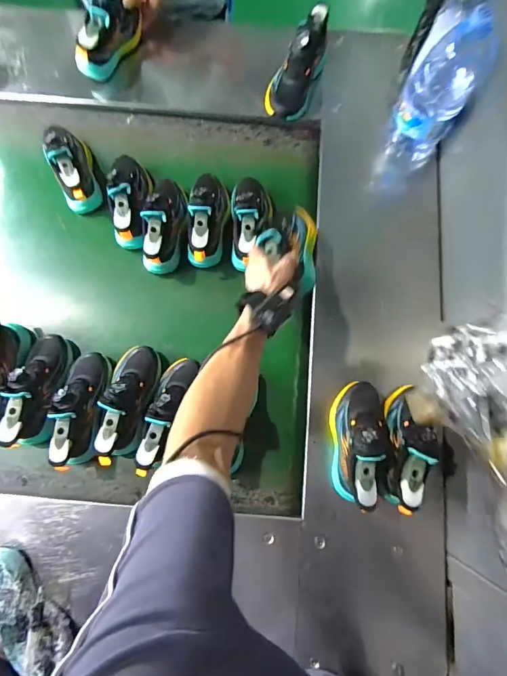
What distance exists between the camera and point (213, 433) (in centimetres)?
36.3

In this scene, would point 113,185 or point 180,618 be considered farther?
point 113,185

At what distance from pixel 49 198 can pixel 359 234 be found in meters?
0.79

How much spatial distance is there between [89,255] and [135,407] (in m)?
0.36

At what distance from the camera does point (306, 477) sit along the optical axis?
656mm

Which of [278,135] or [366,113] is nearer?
[278,135]

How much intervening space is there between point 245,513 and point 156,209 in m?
0.55

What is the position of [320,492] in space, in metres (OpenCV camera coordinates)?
(0.115, 0.263, 0.651)

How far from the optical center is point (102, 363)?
700mm

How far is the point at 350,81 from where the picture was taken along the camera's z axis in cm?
112.7

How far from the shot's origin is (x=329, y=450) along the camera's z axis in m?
0.66

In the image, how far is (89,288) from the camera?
0.81 metres

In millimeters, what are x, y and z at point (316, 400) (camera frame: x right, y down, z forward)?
(111, 111, 681)

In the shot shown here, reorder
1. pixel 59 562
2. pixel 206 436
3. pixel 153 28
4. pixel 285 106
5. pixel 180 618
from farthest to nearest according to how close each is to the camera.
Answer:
1. pixel 153 28
2. pixel 285 106
3. pixel 59 562
4. pixel 206 436
5. pixel 180 618

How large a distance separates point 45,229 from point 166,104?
56.3 cm

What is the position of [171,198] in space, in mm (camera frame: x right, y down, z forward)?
(-160, -271, 746)

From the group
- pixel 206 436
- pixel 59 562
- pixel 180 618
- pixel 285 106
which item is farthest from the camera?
pixel 285 106

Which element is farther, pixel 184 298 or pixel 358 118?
pixel 358 118

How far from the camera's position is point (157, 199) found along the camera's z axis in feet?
2.22

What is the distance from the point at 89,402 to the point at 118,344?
0.479 feet

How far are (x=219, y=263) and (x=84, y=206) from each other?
0.933 feet

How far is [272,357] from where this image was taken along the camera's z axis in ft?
2.38

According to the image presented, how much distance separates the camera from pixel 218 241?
741mm
